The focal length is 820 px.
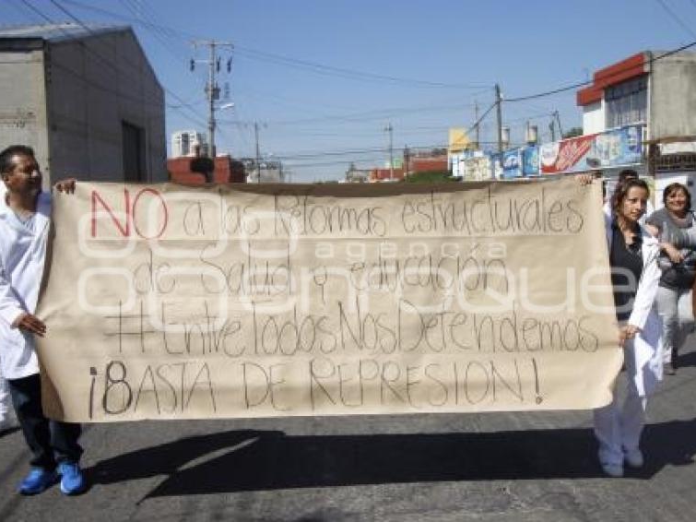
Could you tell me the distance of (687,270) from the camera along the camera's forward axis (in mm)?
6858

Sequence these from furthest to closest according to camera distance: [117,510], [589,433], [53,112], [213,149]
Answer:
1. [213,149]
2. [53,112]
3. [589,433]
4. [117,510]

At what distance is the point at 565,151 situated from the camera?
121ft

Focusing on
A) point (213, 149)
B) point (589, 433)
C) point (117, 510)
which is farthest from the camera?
point (213, 149)

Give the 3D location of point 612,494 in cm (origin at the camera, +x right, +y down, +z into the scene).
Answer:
(139, 123, 430)

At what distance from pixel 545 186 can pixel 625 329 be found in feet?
2.92

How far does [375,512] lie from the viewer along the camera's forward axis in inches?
162

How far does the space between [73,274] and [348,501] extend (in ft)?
6.12

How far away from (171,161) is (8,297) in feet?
195

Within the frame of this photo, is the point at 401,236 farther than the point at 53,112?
No

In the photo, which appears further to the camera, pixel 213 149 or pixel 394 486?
pixel 213 149

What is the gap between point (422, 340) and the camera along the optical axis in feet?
14.3

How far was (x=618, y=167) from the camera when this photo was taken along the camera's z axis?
102 ft

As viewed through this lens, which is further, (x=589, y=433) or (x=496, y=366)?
(x=589, y=433)

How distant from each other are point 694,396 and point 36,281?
495cm

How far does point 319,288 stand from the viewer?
4.38m

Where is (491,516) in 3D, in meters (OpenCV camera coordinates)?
(0.71, 1.26, 4.04)

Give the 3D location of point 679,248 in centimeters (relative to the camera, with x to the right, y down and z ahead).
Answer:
(274, -10, 678)

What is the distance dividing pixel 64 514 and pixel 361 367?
1685mm

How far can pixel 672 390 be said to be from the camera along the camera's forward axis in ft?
21.8

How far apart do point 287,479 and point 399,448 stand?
85 centimetres

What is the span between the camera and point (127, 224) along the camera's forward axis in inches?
172

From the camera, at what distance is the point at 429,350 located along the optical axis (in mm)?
4369
